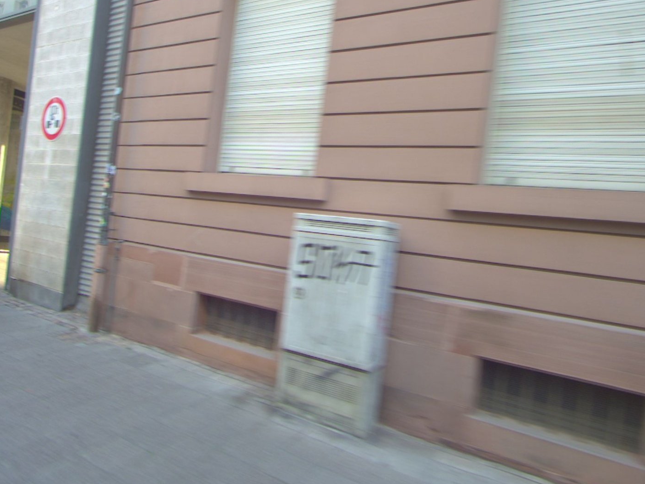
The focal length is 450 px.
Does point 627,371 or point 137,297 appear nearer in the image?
point 627,371

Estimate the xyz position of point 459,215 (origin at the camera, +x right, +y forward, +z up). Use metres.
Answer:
(1.01, 3.45, 0.19)

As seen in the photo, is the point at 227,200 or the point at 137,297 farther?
the point at 137,297

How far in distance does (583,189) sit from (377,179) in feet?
4.81

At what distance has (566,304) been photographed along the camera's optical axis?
123 inches

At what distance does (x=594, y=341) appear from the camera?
9.75ft

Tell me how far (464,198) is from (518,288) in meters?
0.71

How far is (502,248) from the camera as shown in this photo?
3.29 m

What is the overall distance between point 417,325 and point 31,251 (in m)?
5.48

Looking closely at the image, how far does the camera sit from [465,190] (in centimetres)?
338

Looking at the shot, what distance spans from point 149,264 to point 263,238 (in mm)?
1494

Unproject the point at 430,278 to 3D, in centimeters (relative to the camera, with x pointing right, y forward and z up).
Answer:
(81, 351, -27)

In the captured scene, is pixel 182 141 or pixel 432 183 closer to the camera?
pixel 432 183

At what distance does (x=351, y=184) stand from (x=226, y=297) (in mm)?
1627

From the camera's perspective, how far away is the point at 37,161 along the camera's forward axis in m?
6.17

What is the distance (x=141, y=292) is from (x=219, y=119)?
79.2 inches

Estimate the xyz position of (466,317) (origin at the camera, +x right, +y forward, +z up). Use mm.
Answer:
(1030, 3337, -520)

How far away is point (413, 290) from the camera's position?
3.57 metres

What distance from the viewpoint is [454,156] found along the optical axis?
3489mm

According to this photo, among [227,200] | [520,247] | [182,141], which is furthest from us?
[182,141]

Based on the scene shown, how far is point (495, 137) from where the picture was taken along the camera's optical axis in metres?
3.63

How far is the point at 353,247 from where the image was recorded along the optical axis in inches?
134

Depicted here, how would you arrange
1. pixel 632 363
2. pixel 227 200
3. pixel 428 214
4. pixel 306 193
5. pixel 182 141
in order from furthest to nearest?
pixel 182 141
pixel 227 200
pixel 306 193
pixel 428 214
pixel 632 363
